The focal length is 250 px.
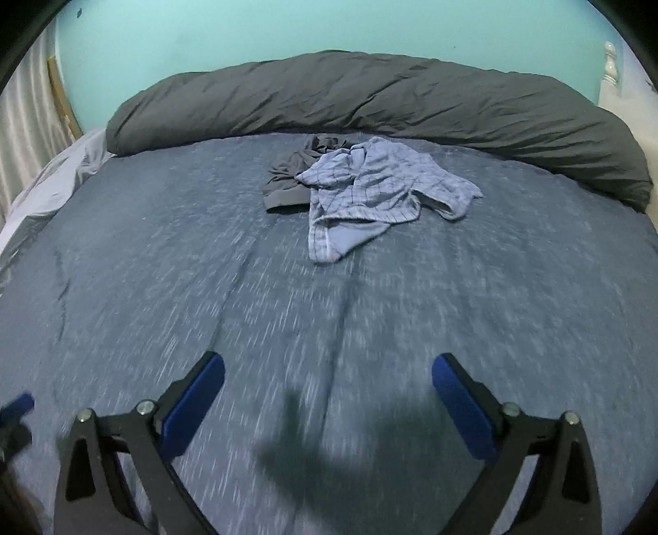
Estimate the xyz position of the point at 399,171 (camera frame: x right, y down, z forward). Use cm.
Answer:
(10.1, -15.9, 32.7)

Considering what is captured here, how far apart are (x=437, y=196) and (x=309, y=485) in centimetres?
32.8

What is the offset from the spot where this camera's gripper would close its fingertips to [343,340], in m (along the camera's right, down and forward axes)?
(0.011, 0.010, 0.072)

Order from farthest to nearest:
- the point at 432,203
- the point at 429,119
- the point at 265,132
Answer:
the point at 265,132, the point at 429,119, the point at 432,203

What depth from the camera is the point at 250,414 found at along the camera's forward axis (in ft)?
0.542

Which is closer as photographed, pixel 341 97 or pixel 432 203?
pixel 432 203

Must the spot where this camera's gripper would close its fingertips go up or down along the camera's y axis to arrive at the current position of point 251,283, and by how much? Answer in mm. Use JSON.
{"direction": "up", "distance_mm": 35}

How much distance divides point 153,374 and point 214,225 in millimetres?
202

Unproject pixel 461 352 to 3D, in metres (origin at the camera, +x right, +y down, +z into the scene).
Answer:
(0.111, 0.058, 0.184)

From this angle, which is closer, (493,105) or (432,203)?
(432,203)

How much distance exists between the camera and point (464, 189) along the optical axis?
32.1 cm

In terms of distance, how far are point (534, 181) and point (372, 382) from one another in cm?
48.2

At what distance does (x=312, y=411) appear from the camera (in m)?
0.166

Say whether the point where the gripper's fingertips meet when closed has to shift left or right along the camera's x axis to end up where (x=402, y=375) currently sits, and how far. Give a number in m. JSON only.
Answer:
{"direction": "right", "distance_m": 0.056}

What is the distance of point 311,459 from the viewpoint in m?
0.144

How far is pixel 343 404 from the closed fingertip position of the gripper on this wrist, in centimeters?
6.6

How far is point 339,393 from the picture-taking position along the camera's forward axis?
0.174m

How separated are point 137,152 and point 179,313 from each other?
0.767 m

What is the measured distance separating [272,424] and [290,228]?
0.700 feet

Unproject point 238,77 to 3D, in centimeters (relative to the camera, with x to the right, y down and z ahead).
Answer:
(-23.4, -53.4, 46.4)

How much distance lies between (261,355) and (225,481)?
11.0 cm

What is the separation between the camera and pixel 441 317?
0.207 m

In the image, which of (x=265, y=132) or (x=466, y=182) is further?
(x=265, y=132)

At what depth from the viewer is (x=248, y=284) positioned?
0.799 ft

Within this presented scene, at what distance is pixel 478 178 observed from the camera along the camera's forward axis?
349mm

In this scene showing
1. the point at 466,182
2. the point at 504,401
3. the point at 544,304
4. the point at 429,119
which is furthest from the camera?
the point at 429,119

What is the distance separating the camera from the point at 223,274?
0.829 feet
